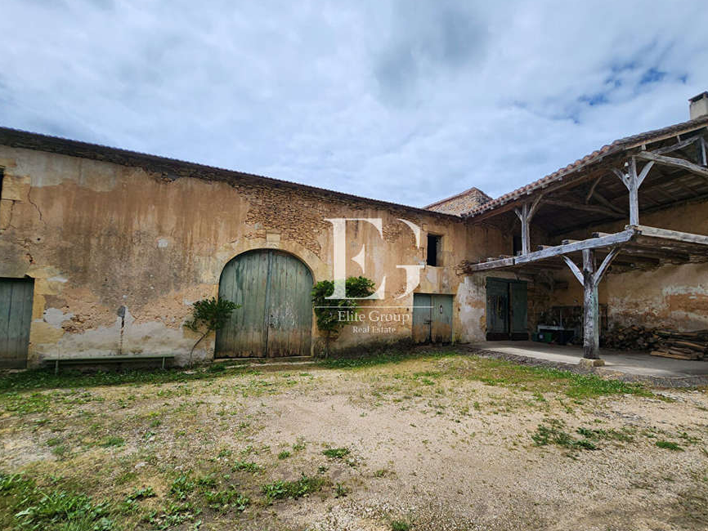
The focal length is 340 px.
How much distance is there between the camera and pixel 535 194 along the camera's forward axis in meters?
8.27

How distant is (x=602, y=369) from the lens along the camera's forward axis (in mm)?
6264

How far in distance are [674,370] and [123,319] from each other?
10636mm

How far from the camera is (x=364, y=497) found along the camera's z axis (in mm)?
2423

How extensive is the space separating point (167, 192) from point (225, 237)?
1390 mm

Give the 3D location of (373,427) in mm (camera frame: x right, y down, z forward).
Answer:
(230, 1845, 3733)

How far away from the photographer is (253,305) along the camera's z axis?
7.70 metres

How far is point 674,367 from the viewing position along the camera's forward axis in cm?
642

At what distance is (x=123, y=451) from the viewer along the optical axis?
3163 mm

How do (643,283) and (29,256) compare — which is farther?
(643,283)

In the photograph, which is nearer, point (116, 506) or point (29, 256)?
point (116, 506)

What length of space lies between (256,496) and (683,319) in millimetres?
10853

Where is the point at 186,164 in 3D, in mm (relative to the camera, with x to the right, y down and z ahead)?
(-3426, -2068, 7273)

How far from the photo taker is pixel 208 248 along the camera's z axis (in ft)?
24.1

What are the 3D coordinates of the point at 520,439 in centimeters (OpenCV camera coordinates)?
(173, 182, 332)

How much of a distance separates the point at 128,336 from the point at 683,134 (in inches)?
467

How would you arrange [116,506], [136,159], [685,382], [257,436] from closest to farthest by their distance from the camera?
[116,506] < [257,436] < [685,382] < [136,159]

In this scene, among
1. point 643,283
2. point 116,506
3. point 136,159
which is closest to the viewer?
point 116,506

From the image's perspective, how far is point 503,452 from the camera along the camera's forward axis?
3.07 m

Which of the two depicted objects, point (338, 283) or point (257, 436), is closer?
point (257, 436)

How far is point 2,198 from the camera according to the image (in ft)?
20.0

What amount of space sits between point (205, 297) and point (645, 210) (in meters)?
12.0

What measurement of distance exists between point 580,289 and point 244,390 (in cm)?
1107
